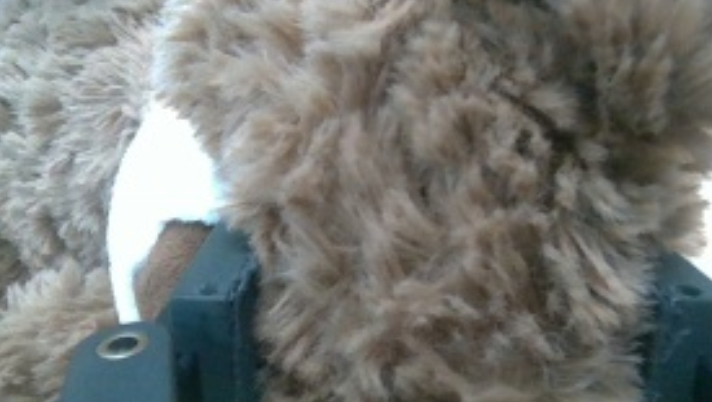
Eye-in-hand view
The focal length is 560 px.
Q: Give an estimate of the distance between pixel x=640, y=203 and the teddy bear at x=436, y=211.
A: 28 mm
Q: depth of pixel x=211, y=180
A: 93 mm
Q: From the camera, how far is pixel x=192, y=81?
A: 92 mm
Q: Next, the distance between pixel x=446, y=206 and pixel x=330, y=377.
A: 30 mm
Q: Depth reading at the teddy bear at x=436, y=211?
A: 78 mm
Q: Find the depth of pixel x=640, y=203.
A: 76 mm
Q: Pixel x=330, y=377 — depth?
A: 81 mm
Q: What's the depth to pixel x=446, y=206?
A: 77 mm
